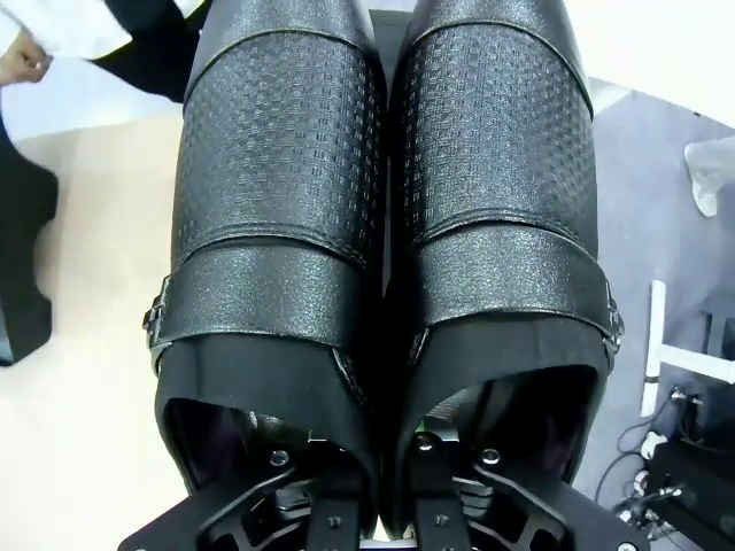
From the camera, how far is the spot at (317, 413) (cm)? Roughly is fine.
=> 9 cm
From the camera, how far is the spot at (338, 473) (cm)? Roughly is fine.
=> 10 cm
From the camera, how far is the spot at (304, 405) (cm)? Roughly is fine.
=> 9 cm
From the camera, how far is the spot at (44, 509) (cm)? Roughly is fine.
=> 33 cm
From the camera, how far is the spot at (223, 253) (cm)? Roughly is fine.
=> 11 cm
